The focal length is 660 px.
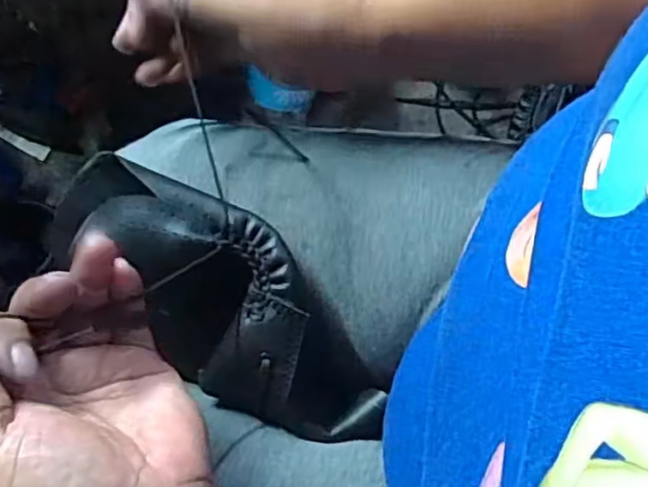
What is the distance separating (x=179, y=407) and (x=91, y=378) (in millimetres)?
39

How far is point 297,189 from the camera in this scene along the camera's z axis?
0.350 metres

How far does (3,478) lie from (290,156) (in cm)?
21.0

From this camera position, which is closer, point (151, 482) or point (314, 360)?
point (151, 482)

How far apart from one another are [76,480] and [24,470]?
17mm

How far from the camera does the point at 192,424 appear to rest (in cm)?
25.8

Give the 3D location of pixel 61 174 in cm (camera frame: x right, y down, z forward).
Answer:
(-32.8, -8.6, 82.5)

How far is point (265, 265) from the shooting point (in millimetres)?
324

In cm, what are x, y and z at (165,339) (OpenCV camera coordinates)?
(-8.7, 5.3, 36.0)

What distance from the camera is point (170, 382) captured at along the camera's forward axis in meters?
0.275

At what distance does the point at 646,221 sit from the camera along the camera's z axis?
15.7 cm

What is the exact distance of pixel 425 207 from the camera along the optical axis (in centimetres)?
34.3

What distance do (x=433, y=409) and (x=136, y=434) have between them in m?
0.112

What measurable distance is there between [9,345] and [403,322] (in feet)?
0.613

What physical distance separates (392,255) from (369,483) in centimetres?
11.3

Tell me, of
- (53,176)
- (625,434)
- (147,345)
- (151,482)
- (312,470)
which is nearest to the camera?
(625,434)

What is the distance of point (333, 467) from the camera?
32.5cm

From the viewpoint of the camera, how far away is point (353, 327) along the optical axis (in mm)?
349

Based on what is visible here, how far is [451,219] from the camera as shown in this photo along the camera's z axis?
0.340 meters

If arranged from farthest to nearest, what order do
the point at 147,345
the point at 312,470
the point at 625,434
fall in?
the point at 312,470 → the point at 147,345 → the point at 625,434

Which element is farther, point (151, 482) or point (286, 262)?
point (286, 262)

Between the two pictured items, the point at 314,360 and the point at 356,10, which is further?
the point at 314,360

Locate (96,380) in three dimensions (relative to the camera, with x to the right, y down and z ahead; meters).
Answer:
(-0.093, 0.056, 0.271)
